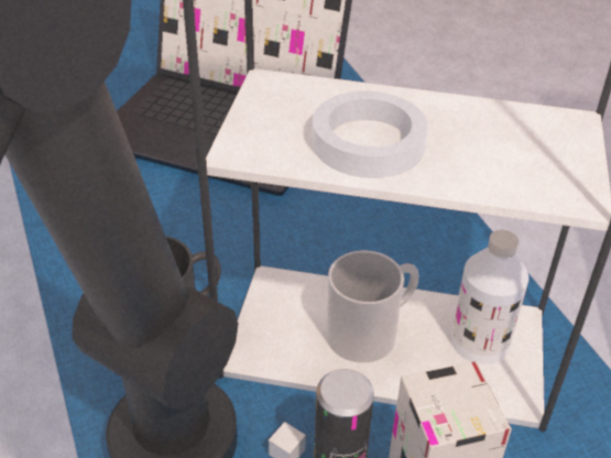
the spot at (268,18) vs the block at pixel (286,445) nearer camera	the block at pixel (286,445)
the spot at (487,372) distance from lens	91.3 cm
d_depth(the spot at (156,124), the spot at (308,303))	27.1 cm
